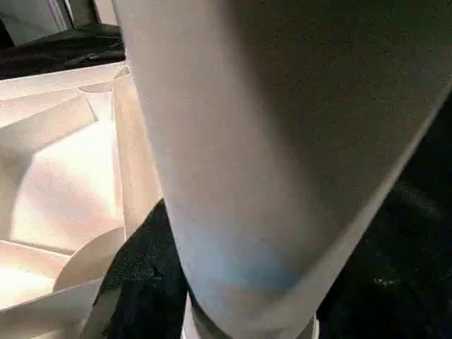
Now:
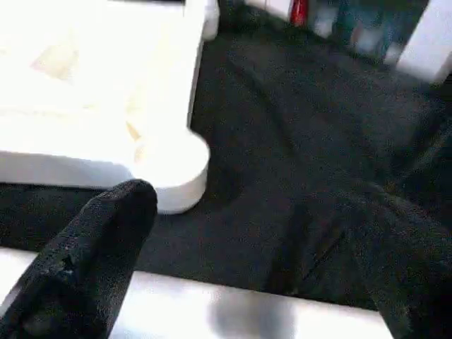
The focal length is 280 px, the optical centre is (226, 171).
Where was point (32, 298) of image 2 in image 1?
on the gripper
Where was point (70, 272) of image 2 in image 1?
on the gripper
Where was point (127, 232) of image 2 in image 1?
on the gripper
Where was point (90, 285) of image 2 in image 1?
on the gripper
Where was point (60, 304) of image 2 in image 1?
on the gripper
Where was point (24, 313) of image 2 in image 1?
on the gripper
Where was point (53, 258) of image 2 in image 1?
on the gripper
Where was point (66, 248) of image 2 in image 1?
on the gripper
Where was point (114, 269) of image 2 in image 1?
on the gripper
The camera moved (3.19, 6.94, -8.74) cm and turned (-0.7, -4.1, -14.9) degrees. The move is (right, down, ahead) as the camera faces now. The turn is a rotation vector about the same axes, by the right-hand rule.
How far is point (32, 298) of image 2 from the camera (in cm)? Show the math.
In image 1: it moves with the camera, so can't triangulate
Depth ≈ 5.2 cm
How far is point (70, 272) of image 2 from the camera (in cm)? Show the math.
In image 1: it moves with the camera, so can't triangulate
Depth ≈ 6.0 cm
